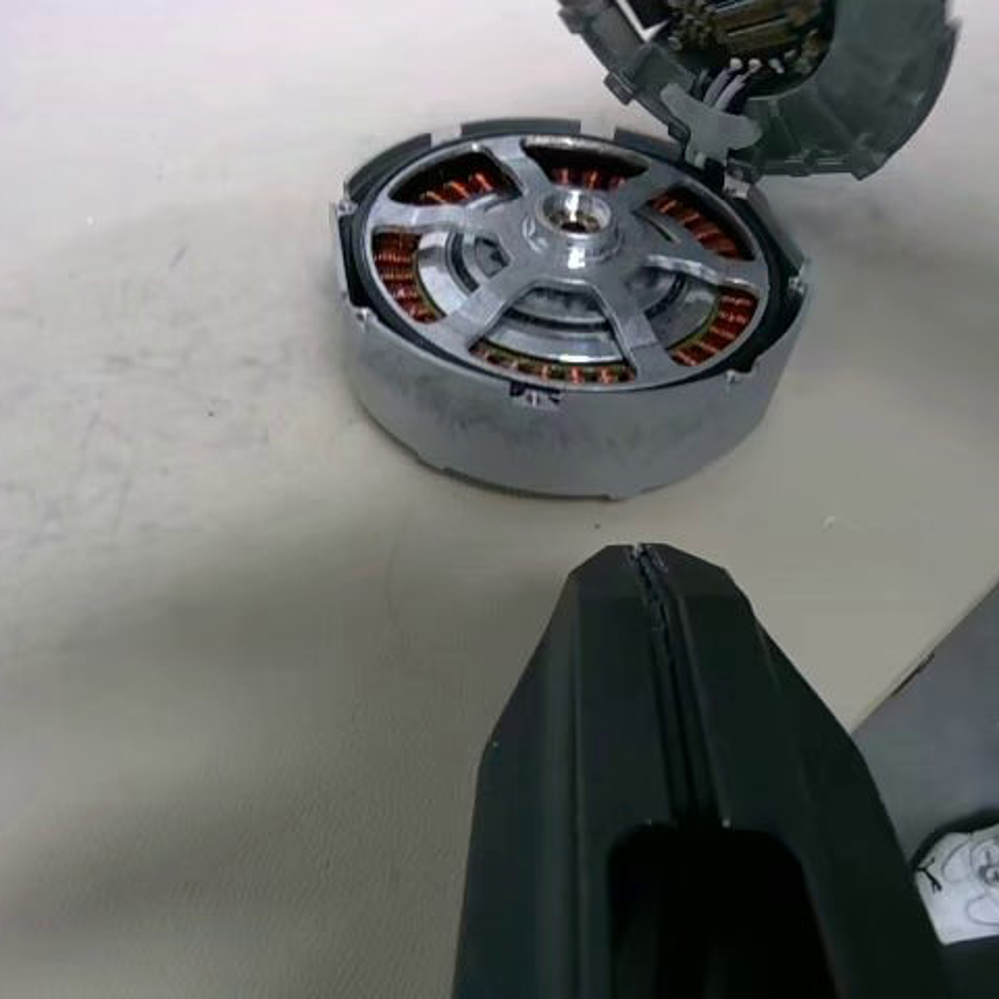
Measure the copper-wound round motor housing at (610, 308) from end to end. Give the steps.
Physical size ≈ 9.0 cm
Endpoints: (350, 308), (806, 308)
Size in pixels = 806 − 350 = 456 px
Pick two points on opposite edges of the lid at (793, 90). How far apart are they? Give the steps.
Physical size ≈ 6.8 cm
Endpoints: (612, 90), (939, 90)
Size in pixels = 939 − 612 = 327 px
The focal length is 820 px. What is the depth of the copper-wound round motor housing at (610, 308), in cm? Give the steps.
Distance = focal length × physical size / size in pixels = 820 × 9.0 / 456 = 16.2 cm
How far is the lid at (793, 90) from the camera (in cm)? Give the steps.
Distance = focal length × physical size / size in pixels = 820 × 6.8 / 327 = 17.1 cm
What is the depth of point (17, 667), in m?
0.125
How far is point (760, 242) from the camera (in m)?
0.173
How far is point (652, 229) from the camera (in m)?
0.172
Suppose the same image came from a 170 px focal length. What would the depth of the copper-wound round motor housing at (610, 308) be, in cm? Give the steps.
Distance = focal length × physical size / size in pixels = 170 × 9.0 / 456 = 3.4 cm
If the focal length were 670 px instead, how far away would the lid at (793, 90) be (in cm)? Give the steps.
Distance = focal length × physical size / size in pixels = 670 × 6.8 / 327 = 13.9 cm
